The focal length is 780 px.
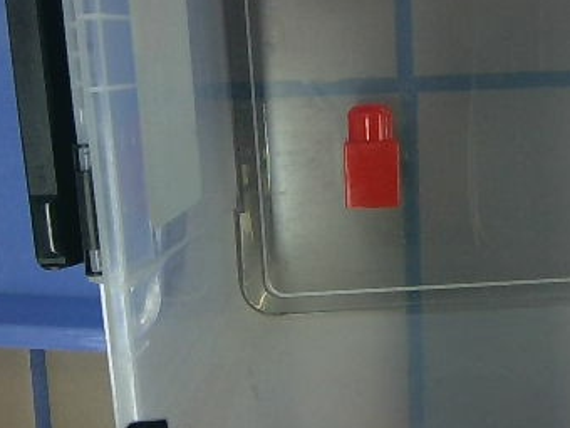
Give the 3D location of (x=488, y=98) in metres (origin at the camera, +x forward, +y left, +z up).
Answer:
(0.454, -0.122, 0.069)

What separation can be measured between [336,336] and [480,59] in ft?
0.630

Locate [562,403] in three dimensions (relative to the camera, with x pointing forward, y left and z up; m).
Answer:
(0.490, -0.175, -0.120)

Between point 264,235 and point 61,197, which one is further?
point 264,235

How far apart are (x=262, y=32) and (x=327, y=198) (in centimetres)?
10.7

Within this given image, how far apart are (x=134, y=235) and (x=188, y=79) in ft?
0.339

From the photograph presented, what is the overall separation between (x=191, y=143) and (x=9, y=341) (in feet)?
0.605

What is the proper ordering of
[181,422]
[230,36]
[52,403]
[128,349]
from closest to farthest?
1. [128,349]
2. [181,422]
3. [230,36]
4. [52,403]

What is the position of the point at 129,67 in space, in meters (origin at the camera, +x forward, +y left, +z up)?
(0.315, 0.062, 0.059)

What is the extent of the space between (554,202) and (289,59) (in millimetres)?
182

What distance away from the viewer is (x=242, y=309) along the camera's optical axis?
492mm

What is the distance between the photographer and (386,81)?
45.7cm

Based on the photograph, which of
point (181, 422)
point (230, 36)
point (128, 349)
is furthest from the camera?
point (230, 36)

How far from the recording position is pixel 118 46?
0.306 metres

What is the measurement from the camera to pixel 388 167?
0.428m

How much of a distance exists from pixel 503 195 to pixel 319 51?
0.465 feet

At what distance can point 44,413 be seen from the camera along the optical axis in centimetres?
52.0

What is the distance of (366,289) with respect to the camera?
48.4 cm

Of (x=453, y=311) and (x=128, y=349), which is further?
(x=453, y=311)

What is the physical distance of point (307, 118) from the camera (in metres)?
0.465

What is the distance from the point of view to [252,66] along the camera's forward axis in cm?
46.2

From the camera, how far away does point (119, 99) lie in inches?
12.13

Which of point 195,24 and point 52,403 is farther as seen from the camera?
point 52,403
